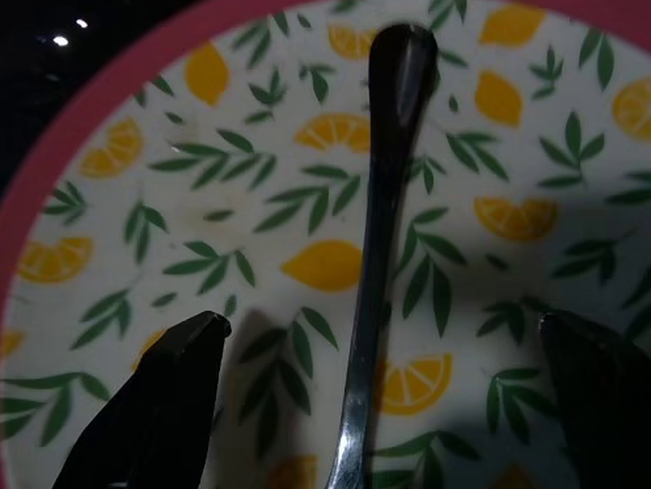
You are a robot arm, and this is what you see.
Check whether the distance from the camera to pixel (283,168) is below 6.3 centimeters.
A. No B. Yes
A. No
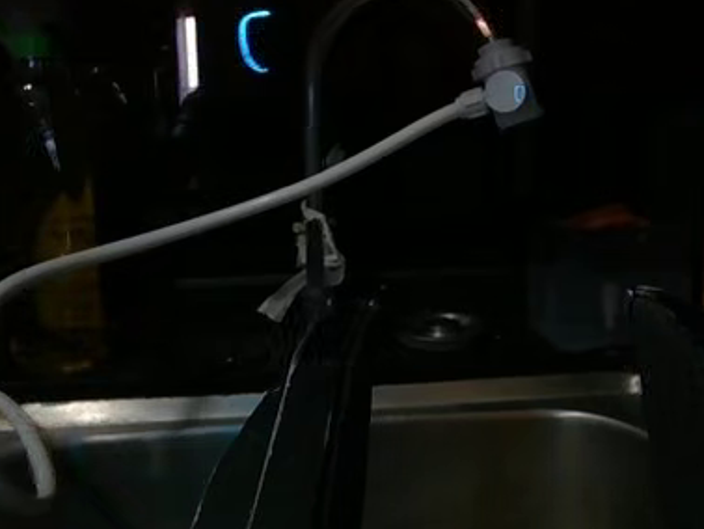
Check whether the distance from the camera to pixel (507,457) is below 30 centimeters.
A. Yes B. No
B. No
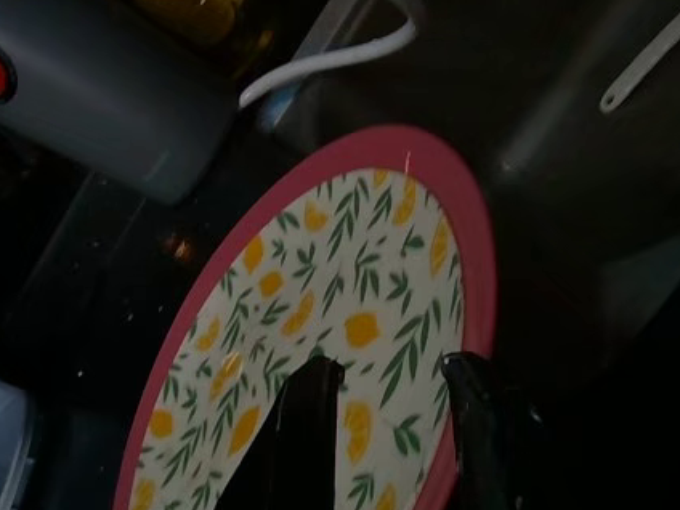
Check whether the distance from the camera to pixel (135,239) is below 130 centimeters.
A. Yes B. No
A. Yes
